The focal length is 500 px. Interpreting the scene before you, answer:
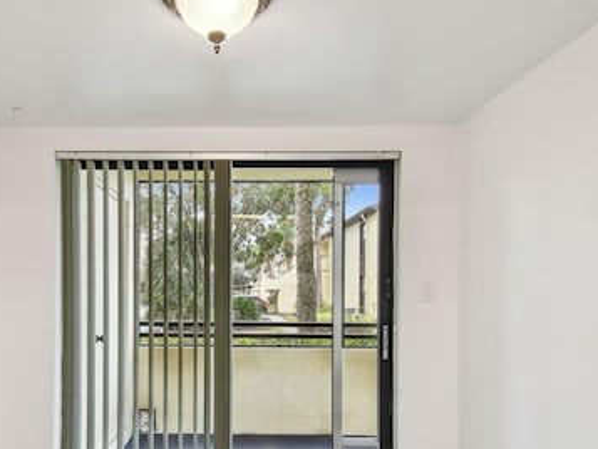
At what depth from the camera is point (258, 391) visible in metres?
4.49

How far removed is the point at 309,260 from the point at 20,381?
8.60 feet

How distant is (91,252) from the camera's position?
8.93 ft

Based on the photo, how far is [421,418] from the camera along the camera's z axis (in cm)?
289

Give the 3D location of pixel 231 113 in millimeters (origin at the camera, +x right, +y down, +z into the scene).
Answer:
(-365, -579, 2711)

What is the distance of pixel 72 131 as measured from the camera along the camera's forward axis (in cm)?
282

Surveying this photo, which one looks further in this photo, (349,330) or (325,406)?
(325,406)

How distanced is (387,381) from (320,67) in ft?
5.85

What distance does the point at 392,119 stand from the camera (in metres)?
2.96

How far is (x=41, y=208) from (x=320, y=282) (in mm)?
2497

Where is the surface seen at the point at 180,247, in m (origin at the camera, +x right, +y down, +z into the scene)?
(-0.68, 0.13, 2.82)

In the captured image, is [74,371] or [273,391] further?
[273,391]

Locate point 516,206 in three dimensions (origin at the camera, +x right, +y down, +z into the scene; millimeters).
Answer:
(963, -65, 2459)

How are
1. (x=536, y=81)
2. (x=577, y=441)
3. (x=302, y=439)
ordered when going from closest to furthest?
(x=577, y=441) < (x=536, y=81) < (x=302, y=439)

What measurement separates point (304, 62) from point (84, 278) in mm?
1727

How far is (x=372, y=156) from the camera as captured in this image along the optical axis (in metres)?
3.01

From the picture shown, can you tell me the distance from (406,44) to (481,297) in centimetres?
136

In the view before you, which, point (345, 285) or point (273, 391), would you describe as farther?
point (273, 391)

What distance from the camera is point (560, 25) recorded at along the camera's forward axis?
198 centimetres

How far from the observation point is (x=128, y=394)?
9.50 feet

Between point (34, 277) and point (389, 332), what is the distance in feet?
6.79

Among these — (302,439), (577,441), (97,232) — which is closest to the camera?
(577,441)

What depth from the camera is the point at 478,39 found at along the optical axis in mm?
2044
